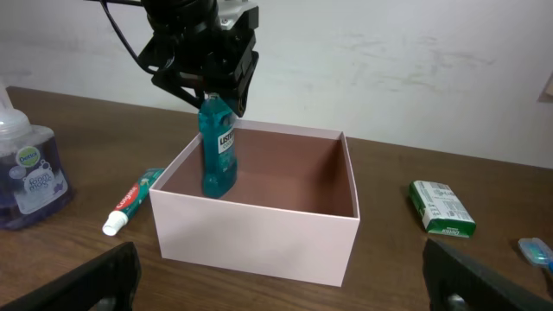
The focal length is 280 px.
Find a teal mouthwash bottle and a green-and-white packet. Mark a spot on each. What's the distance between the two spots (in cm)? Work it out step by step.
Teal mouthwash bottle: at (218, 155), depth ~ 35.7 cm
Green-and-white packet: at (442, 207), depth ~ 36.6 cm
Difference across the image ~ 30.1 cm
Depth difference = 36.6 - 35.7 = 0.9 cm
Straight-line distance = sqrt(difference across the image**2 + depth difference**2) = sqrt(30.1**2 + 0.9**2) = 30.1 cm
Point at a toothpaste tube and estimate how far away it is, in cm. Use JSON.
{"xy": [134, 200], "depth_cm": 35.7}
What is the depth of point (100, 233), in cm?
32.5
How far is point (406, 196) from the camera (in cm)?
43.2
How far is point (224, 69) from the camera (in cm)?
25.6
